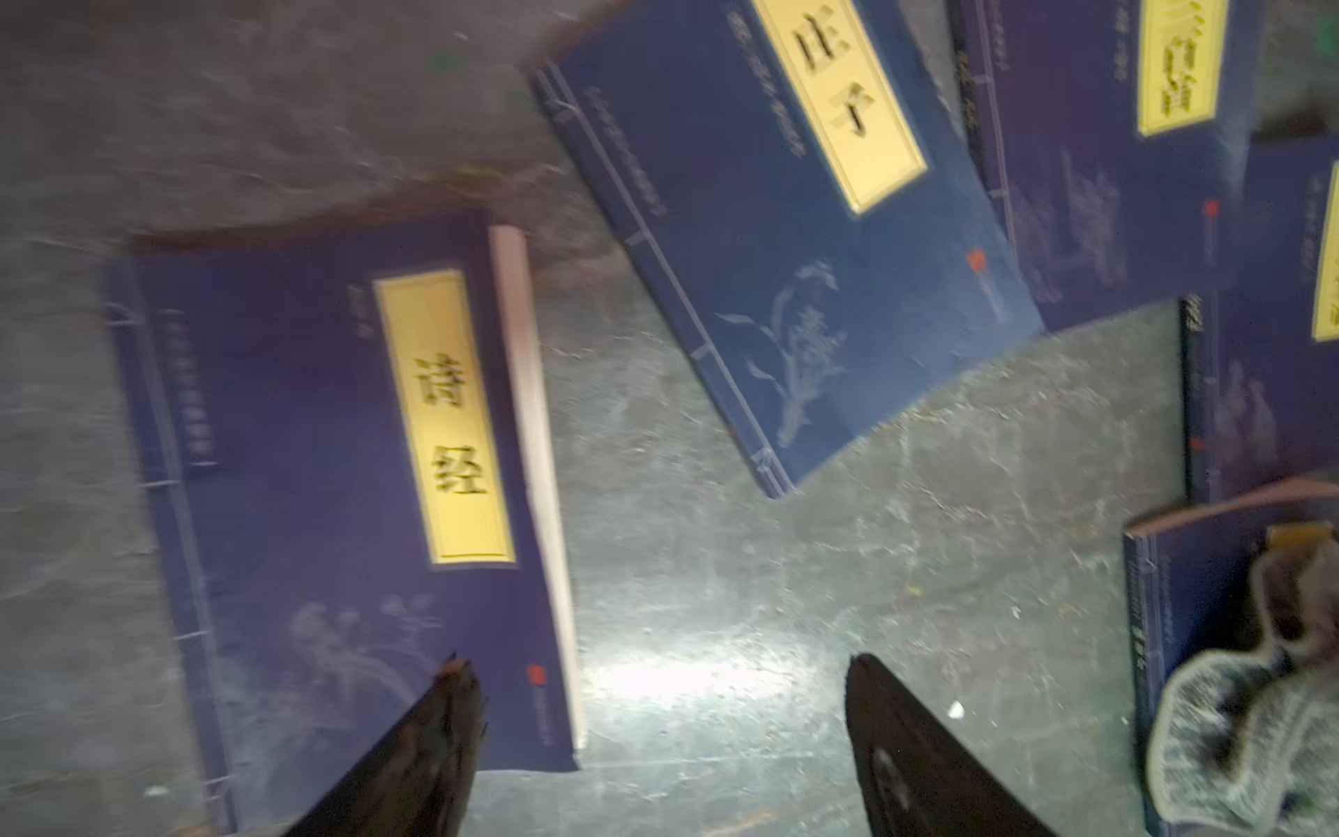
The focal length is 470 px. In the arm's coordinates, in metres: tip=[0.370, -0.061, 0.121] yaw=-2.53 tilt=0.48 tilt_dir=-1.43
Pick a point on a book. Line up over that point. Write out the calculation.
Book: at (755, 126)
Spot straight below the gripper: (605, 530)
Gap right in the image: about 0.059 m
Gap up in the image: about 0.153 m
Image right, in the arm's axes = (cos(yaw), sin(yaw)) = (cos(-2.53), sin(-2.53)) = (-0.819, -0.574)
Image up, in the arm's axes = (-sin(yaw), cos(yaw)) = (0.574, -0.819)
Move = gap right * image right + gap up * image up = 0.059 * (-0.819, -0.574) + 0.153 * (0.574, -0.819) = (0.040, -0.159) m
New position = tip + move = (0.370, -0.061) + (0.040, -0.159) = (0.410, -0.220) m
Length of the move = sqrt(0.040^2 + (-0.159)^2) = 0.164 m
Lined up before moving (within 0.02 m)? 0.164 >= 0.02, so no
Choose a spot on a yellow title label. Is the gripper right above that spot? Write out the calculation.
Yellow title label: at (816, 30)
Spot straight below the gripper: (605, 530)
Gap right in the image: about 0.080 m
Gap up in the image: about 0.185 m
Image right, in the arm's axes = (cos(yaw), sin(yaw)) = (cos(-2.53), sin(-2.53)) = (-0.819, -0.574)
Image up, in the arm's axes = (-sin(yaw), cos(yaw)) = (0.574, -0.819)
Move = gap right * image right + gap up * image up = 0.080 * (-0.819, -0.574) + 0.185 * (0.574, -0.819) = (0.041, -0.197) m
New position = tip + move = (0.370, -0.061) + (0.041, -0.197) = (0.411, -0.258) m
Length of the move = sqrt(0.041^2 + (-0.197)^2) = 0.201 m
Lined up (within 0.02 m)? 0.201 >= 0.02, so no
